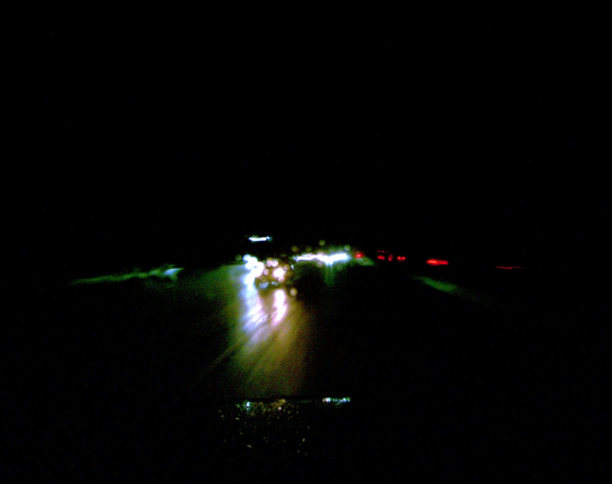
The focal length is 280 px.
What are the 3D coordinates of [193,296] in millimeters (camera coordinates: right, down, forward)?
(-4872, 2387, 12653)

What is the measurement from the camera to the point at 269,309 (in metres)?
8.77

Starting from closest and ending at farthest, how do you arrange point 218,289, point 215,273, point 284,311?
point 284,311 → point 218,289 → point 215,273

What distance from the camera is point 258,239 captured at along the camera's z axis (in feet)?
91.9

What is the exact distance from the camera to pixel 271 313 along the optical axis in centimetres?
808

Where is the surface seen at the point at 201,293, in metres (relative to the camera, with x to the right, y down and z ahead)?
(-4.89, 2.44, 13.56)

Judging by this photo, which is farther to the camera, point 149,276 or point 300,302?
point 149,276

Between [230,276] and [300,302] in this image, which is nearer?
[300,302]

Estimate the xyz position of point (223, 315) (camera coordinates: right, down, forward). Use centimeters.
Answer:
(-240, 214, 832)

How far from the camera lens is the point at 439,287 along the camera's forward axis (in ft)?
27.6

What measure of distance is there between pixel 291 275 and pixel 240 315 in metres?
8.56

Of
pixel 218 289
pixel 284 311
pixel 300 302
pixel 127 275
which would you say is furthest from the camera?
pixel 127 275

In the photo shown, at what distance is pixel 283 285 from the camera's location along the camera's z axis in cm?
1463

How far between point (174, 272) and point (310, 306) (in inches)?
672

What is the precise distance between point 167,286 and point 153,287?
0.76m

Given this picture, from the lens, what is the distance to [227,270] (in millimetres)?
32371

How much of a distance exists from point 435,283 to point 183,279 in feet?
62.9

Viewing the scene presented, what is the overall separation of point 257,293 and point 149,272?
430 inches

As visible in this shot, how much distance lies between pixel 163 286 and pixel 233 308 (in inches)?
422

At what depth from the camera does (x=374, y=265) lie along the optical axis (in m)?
25.2

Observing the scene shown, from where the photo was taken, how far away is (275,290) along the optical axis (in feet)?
46.2

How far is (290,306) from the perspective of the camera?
9.09 m

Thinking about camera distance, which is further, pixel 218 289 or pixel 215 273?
pixel 215 273
